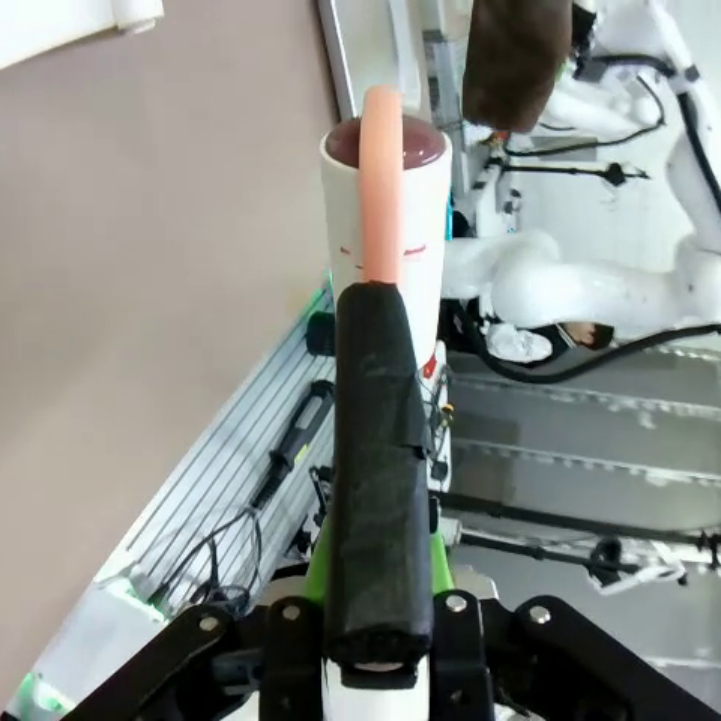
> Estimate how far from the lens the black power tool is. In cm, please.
94.0 centimeters
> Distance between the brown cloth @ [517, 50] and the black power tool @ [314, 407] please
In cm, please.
65.1 centimeters
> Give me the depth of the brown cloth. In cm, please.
46.6 centimeters
